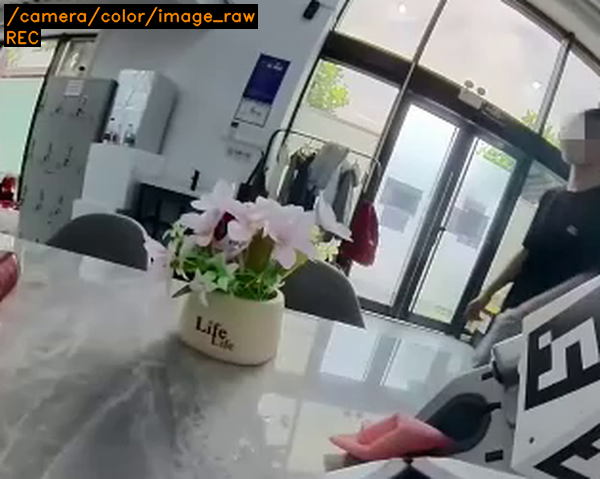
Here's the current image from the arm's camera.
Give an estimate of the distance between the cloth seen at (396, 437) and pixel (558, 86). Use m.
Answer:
The distance is about 4.64 meters.
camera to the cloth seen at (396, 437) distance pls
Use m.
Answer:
The camera is 0.15 meters from the cloth seen at (396, 437).
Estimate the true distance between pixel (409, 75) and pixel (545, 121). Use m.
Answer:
Best guess: 1.80 meters.
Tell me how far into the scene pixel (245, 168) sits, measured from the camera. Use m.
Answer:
Around 2.98 meters.
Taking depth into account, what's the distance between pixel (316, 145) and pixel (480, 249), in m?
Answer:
That's roughly 2.16 meters.
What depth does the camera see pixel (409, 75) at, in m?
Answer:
The depth is 2.98 meters.
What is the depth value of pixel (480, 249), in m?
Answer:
It's roughly 2.97 meters from the lens.
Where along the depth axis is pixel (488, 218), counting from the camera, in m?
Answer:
Roughly 2.96 meters.
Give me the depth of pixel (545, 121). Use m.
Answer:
It's 2.79 meters away.
